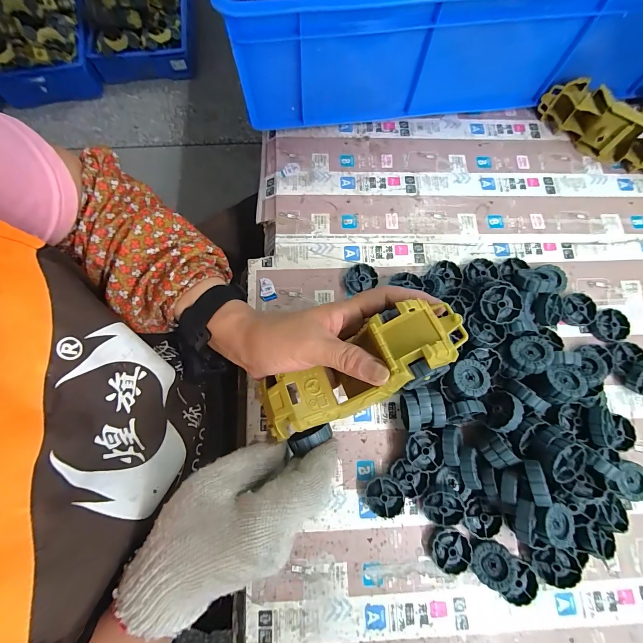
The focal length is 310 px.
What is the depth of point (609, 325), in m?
0.357
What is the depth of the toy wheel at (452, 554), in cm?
30.9
